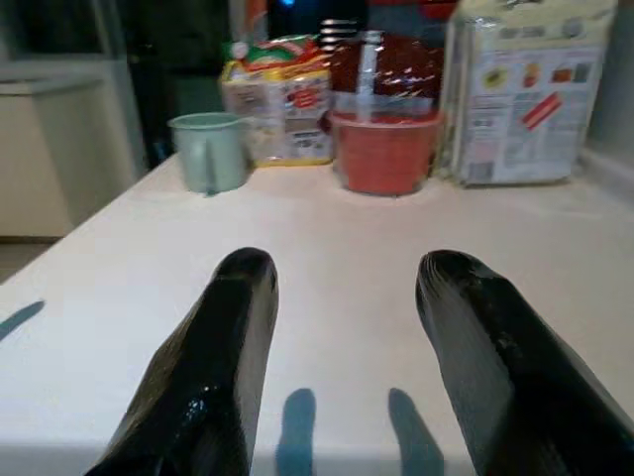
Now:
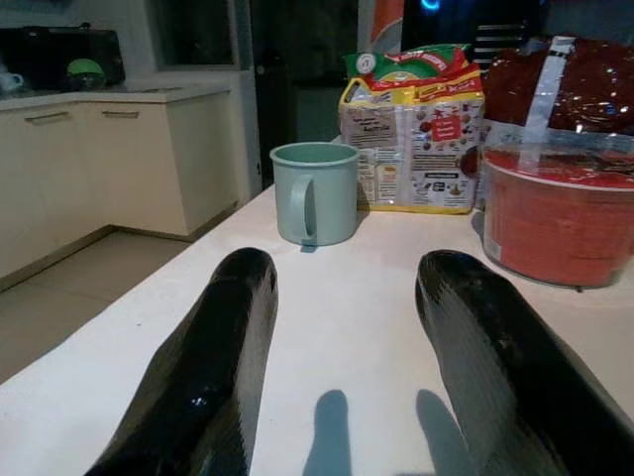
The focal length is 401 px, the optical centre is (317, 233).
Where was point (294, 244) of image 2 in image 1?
[199, 192]
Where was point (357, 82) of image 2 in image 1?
[234, 65]
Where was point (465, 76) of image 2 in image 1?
[314, 59]
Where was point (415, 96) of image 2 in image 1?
[280, 75]
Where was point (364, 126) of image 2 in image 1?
[243, 99]
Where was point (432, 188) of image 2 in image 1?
[301, 145]
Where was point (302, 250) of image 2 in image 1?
[206, 196]
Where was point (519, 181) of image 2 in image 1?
[351, 128]
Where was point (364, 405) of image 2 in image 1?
hidden
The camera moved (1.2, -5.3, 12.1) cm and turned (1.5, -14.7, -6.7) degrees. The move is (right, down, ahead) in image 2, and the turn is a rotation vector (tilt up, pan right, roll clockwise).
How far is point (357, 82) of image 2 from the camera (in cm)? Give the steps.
Match in image 1: (234, 65)
Lens distortion: small
Without the rotation = (234, 65) rotated by (-1.5, 14.7, 6.7) degrees = (357, 77)
Shift in y = 77 - 82 = -5 px, too small to triangulate
Depth by eye ≈ 41.5 cm
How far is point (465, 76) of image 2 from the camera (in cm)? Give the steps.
Match in image 1: (314, 59)
Lens distortion: small
Without the rotation = (314, 59) rotated by (-1.5, 14.7, 6.7) degrees = (439, 72)
Shift in x = 439 - 465 = -26 px
Pixels from centre = 439 - 317 = 122 px
Depth = (focal length * move right - pixels from centre * move ahead) / shift = (401 * 1.2 - 122 * 12.1) / (-26) = (481.2 - 1476.2) / (-26) = -995 / (-26) = 38.3 cm
